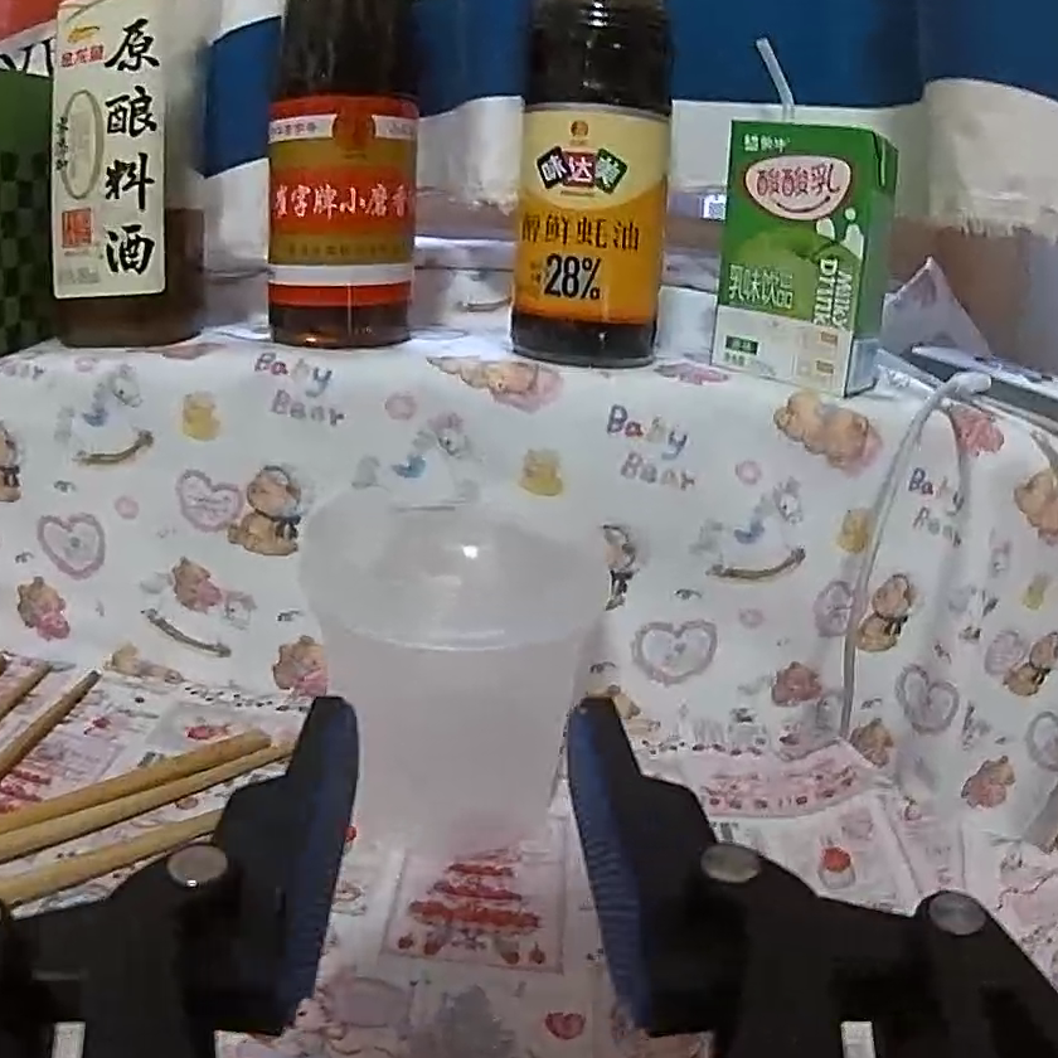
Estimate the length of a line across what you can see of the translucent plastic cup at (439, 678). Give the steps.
Physical span: about 12.4 cm
Endpoints: (416, 849), (463, 504)
Span in the image = sqrt((463 - 416)^2 + (849 - 504)^2) = 348 px
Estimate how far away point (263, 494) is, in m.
0.293
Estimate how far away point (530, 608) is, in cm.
21.4
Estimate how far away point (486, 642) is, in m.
0.201
